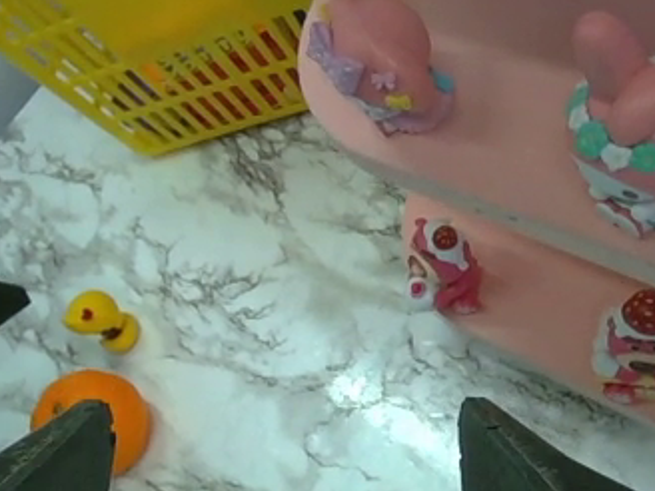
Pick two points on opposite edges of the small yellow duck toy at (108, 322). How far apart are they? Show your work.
Actual span ~ 5.6 cm
Edge pixels: (71, 301), (137, 338)
Span in the image = sqrt((137 - 71)**2 + (338 - 301)**2) = 76 px
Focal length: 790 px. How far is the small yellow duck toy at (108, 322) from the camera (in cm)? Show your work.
Distance = focal length * actual span / span in the image = 790 * 5.6 / 76 = 58.2 cm
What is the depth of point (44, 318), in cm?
65.3
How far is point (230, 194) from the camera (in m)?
0.626
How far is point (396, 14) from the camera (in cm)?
28.1
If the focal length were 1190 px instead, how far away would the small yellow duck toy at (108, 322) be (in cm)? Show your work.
Distance = focal length * actual span / span in the image = 1190 * 5.6 / 76 = 87.7 cm
